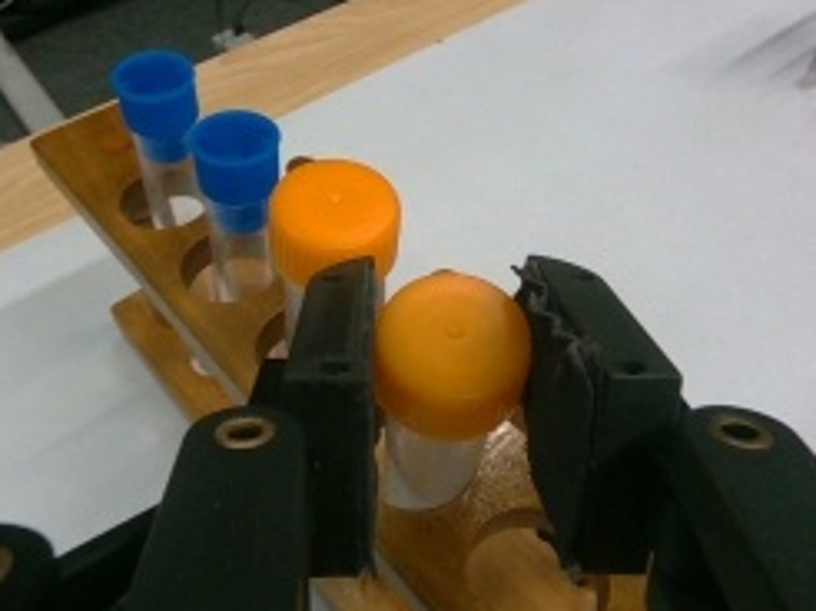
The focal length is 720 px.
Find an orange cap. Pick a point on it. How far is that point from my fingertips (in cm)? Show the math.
Where the fingertips would meet: pixel (442, 344), depth ≈ 11.4 cm
Orange cap: pixel (452, 327), depth ≈ 8.5 cm
Forward = object depth − fingertip depth = 8.5 − 11.4 = -2.9 cm
Right of the fingertips ≈ -0.1 cm
Down from the fingertips ≈ -0.4 cm
Straight-line distance = √(forward² + right² + down²) = √((-2.9)² + (-0.1)² + (-0.4)²) = 2.9 cm
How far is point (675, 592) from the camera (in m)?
0.071
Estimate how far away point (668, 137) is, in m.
0.322
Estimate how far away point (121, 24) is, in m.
1.628
